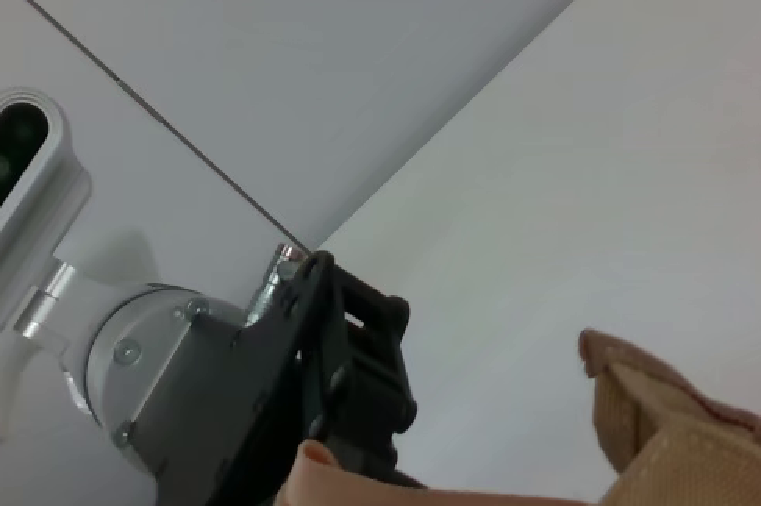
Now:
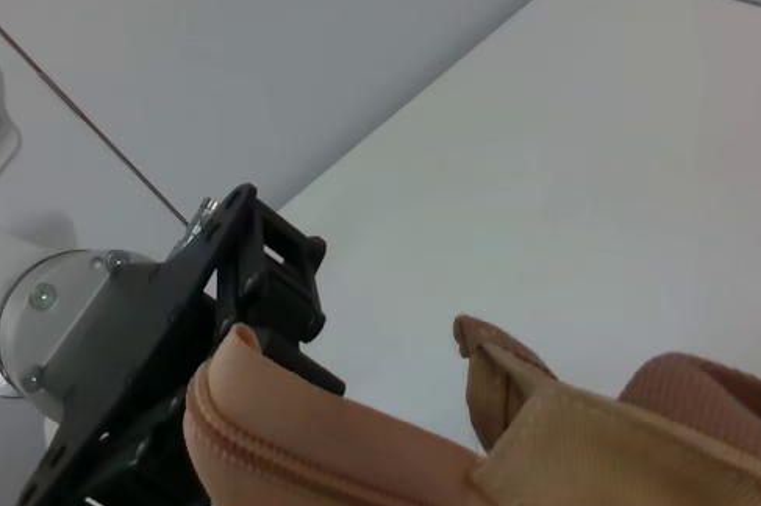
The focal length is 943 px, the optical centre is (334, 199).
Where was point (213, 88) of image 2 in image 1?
[288, 83]
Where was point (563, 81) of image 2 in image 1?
[658, 46]
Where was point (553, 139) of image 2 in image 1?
[653, 110]
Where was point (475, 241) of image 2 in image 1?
[576, 225]
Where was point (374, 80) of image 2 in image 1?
[453, 60]
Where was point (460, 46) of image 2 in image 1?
[542, 15]
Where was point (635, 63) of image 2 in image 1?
[737, 20]
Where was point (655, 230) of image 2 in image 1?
out of view
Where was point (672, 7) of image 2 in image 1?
out of view
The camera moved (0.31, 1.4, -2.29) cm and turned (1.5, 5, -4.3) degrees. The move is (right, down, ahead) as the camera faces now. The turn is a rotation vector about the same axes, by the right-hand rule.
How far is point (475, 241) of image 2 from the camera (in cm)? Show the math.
Match in image 1: (576, 225)
Lens distortion: small
Corrected for the turn = (576, 225) rotated by (-1.5, -5, 4.3) degrees = (487, 264)
Shift in y = 264 - 241 = 23 px
Pixels from centre = 264 - 199 = 65 px
Depth = (focal length · move down - pixels from centre · move ahead) / shift = (943 · 1.4 - 65 · (-2.29)) / 23 = (1320.2 - (-148.85)) / 23 = 1469.05 / 23 = 63.9 cm
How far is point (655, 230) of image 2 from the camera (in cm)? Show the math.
Match in image 1: out of view, so can't triangulate
Depth ≈ 54.4 cm
